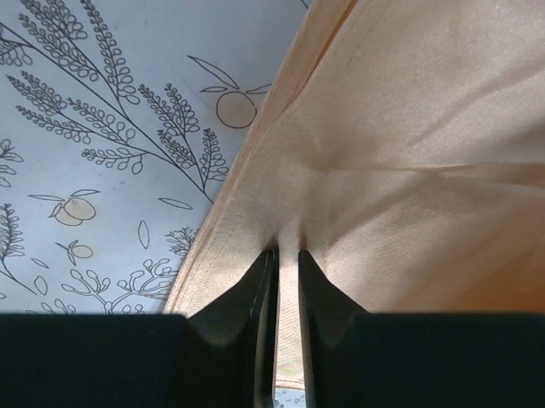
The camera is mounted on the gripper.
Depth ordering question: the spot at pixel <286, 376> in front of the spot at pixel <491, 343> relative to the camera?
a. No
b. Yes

a

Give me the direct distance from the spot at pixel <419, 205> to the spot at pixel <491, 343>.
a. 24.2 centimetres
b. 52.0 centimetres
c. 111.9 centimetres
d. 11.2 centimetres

d

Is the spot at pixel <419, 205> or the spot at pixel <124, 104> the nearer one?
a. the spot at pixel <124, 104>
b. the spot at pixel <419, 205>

a

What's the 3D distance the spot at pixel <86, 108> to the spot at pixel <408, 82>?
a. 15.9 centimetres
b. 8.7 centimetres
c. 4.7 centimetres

b

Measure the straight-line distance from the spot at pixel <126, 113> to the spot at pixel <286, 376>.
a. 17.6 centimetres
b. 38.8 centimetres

a

